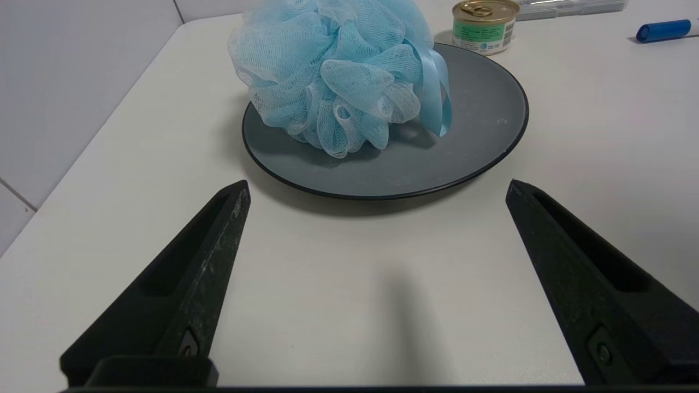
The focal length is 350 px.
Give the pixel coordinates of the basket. I don't see any basket in this image.
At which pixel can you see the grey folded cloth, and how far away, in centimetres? No grey folded cloth in view, so I can't say.
